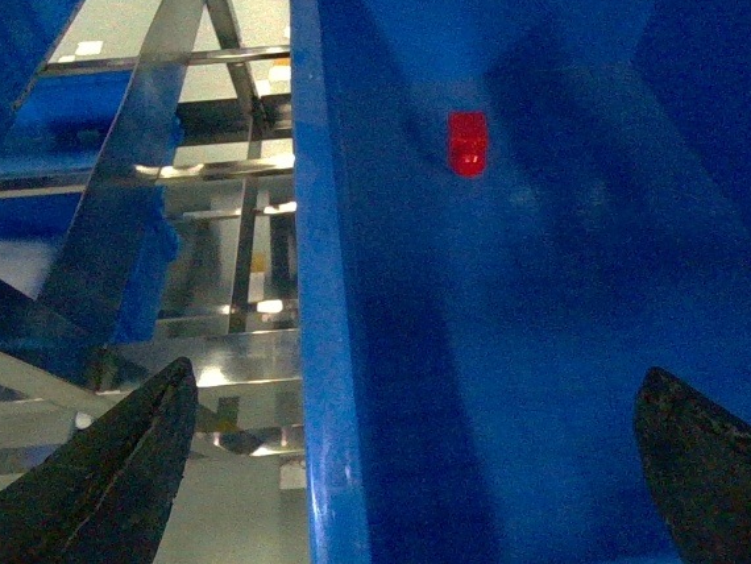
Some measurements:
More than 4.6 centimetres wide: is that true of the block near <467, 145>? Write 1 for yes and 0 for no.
0

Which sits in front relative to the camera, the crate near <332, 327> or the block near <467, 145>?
crate

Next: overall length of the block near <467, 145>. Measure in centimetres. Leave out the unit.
5.9

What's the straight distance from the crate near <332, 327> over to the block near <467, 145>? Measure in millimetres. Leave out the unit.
304

